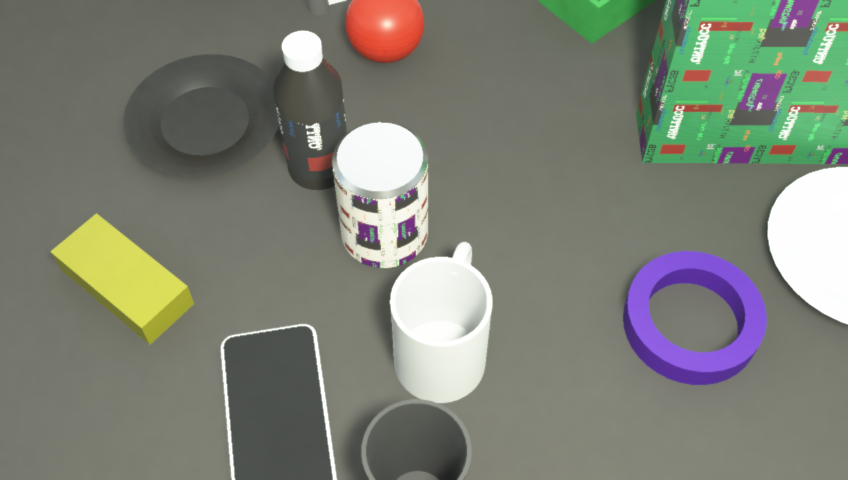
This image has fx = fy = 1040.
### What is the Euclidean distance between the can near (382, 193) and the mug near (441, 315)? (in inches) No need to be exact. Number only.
5

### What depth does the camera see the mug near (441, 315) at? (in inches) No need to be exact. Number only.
33

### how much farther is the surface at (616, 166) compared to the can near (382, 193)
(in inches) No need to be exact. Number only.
6

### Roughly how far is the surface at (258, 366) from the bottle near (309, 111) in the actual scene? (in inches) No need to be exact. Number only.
8

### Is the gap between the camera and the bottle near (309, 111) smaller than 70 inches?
Yes

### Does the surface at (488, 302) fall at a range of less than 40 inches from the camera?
Yes

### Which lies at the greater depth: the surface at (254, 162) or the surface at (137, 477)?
surface at (254, 162)

